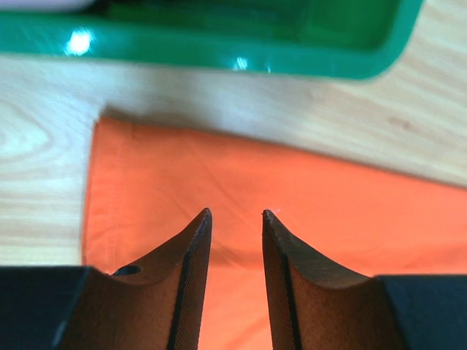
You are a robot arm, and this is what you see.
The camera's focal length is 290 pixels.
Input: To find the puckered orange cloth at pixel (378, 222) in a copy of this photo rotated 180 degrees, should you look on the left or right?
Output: Left.
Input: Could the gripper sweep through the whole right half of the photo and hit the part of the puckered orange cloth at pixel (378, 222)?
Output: Yes.
